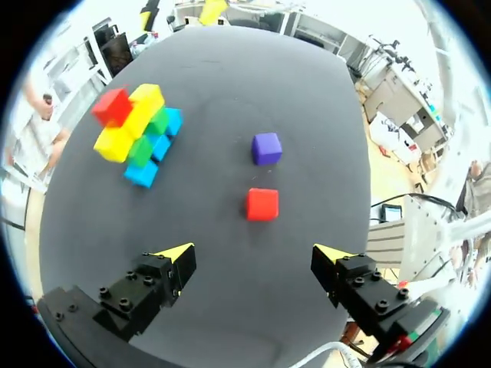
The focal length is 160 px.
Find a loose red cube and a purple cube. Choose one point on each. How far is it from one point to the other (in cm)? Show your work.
Loose red cube: pixel (262, 205), depth: about 17.1 cm
Purple cube: pixel (267, 149), depth: about 19.1 cm
Difference in the image plane: about 6.5 cm
Depth difference = 19.1 - 17.1 = 2.0 cm
Straight-line distance = sqrt(difference in the image plane^2 + depth difference^2) = sqrt(6.5^2 + 2.0^2) = 6.8 cm
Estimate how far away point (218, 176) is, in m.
0.204
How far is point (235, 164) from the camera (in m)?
0.212
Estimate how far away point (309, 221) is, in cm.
20.2
